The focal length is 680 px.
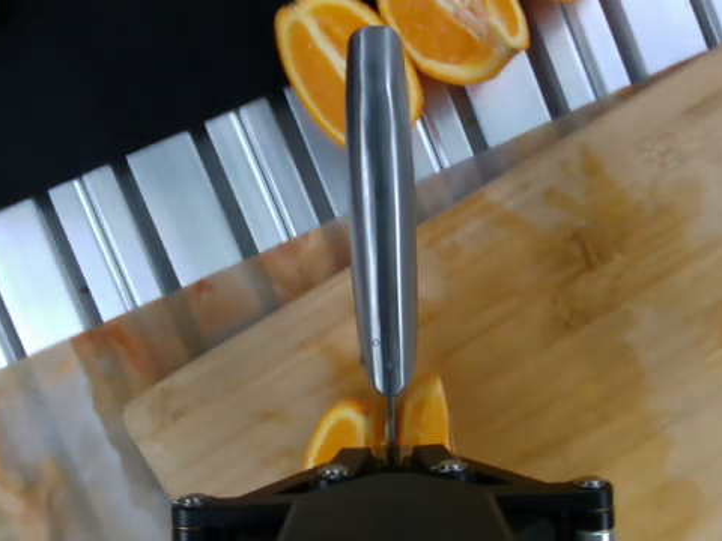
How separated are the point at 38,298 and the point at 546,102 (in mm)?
257

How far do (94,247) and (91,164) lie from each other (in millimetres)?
39

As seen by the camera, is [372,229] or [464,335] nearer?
[372,229]

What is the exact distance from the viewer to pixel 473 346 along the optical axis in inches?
12.02

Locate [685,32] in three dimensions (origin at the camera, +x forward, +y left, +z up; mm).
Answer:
(313, -152, 112)

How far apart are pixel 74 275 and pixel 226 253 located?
72 mm

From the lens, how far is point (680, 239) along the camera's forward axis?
300 millimetres

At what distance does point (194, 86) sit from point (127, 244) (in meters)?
0.081

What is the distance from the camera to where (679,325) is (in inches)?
11.83

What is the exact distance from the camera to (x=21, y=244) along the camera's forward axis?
33.1 cm

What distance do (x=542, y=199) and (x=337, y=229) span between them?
96 mm

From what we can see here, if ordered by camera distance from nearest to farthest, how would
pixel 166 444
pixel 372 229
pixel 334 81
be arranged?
pixel 372 229 → pixel 334 81 → pixel 166 444

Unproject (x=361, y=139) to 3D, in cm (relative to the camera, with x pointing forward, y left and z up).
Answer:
(15.6, 0.0, 3.0)

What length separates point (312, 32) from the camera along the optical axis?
28.6 centimetres

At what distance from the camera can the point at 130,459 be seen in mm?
330

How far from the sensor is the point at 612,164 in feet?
0.985

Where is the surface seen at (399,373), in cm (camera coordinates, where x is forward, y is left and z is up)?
(16.5, -0.9, -2.5)

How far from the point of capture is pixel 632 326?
0.989 feet

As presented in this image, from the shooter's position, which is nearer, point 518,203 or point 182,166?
point 518,203

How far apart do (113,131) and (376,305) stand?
0.704 feet

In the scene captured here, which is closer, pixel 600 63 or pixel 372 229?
pixel 372 229

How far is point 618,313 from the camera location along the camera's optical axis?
0.990 ft

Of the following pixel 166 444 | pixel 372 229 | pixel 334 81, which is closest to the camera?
pixel 372 229
